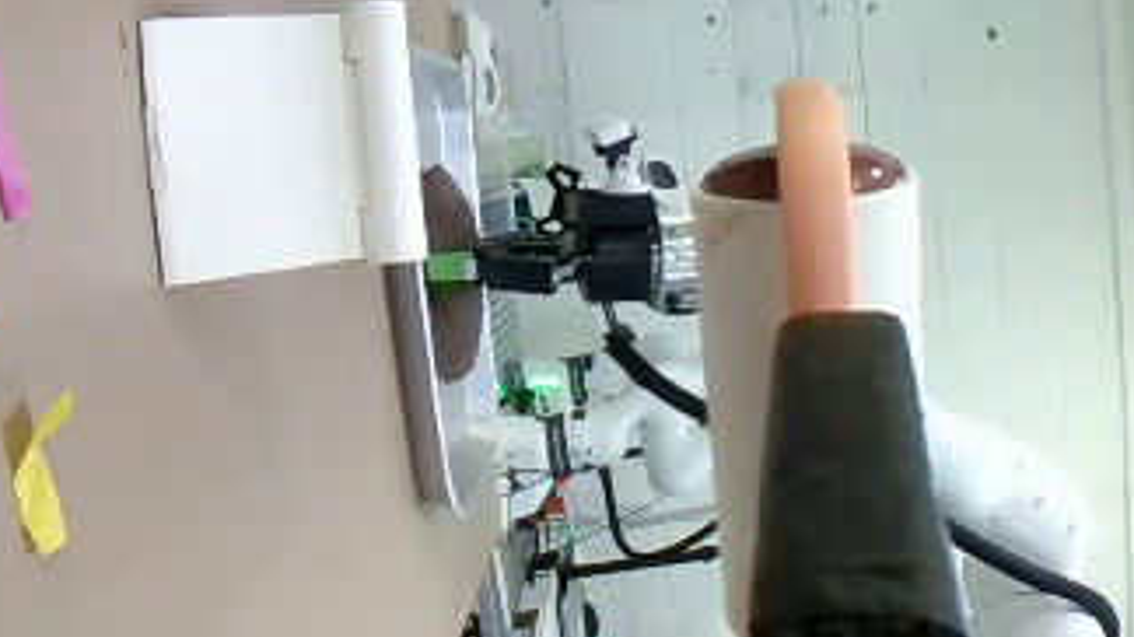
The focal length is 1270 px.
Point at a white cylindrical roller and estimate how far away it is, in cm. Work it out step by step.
Pixel: (376, 22)
Edges: (371, 0), (397, 261)
Size in pixels = √((397 − 371)² + (261 − 0)²) = 262 px
True size ≈ 10.6 cm
Distance = focal length × true size ÷ size in pixels = 1270 × 10.6 ÷ 262 = 51.4 cm
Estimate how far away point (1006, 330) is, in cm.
401.2
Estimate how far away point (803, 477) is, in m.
0.127
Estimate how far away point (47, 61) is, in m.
0.351
